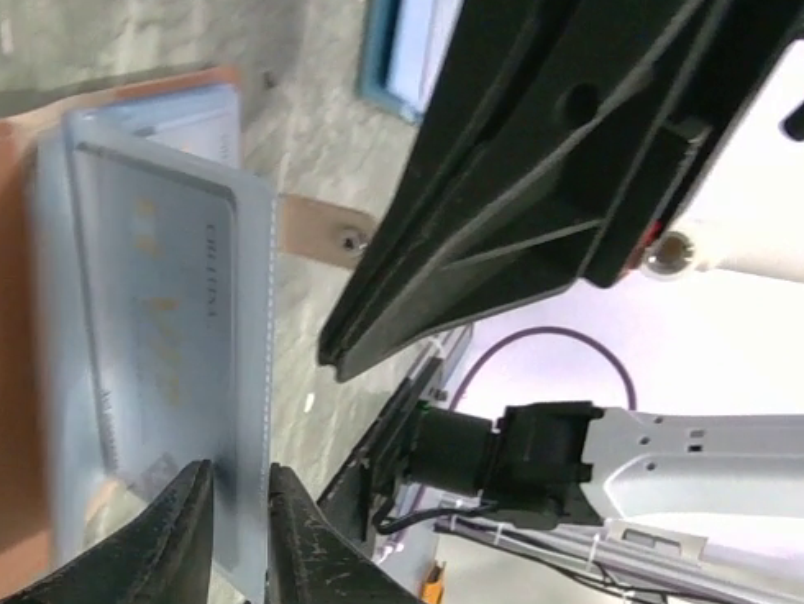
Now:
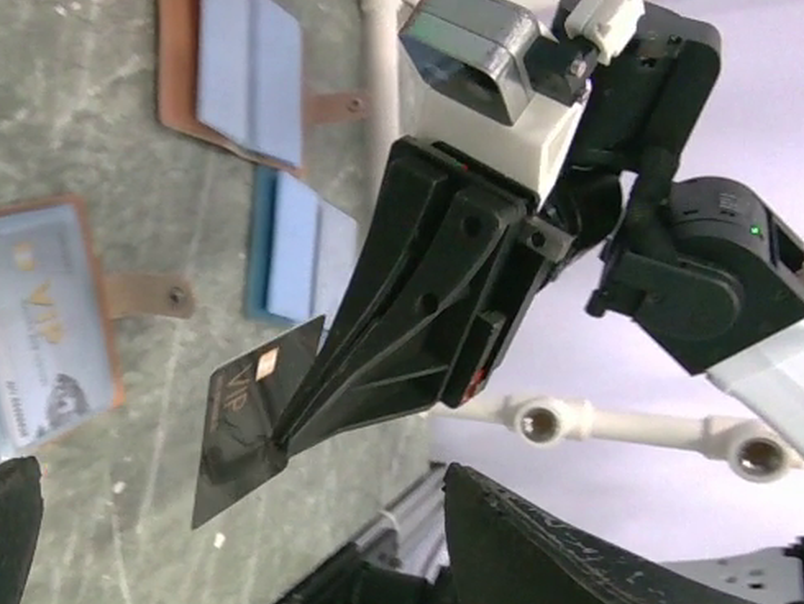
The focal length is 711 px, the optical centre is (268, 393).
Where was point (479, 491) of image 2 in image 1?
on the gripper
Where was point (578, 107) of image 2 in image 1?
out of view
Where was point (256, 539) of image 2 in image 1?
[338, 393]
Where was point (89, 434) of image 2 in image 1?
hidden
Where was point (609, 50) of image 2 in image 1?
out of view
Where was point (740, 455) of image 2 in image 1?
out of view
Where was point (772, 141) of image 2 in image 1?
out of view
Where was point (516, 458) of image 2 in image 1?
hidden
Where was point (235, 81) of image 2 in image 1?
out of view
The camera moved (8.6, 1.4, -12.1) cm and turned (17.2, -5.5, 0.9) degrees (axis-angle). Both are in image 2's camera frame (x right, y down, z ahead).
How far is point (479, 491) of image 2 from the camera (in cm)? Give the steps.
Same point in image 1: it moves with the camera, so can't triangulate
Estimated depth ≈ 12.4 cm
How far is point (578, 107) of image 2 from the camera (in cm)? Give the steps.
Same point in image 1: out of view, so can't triangulate
Estimated depth ≈ 24.7 cm
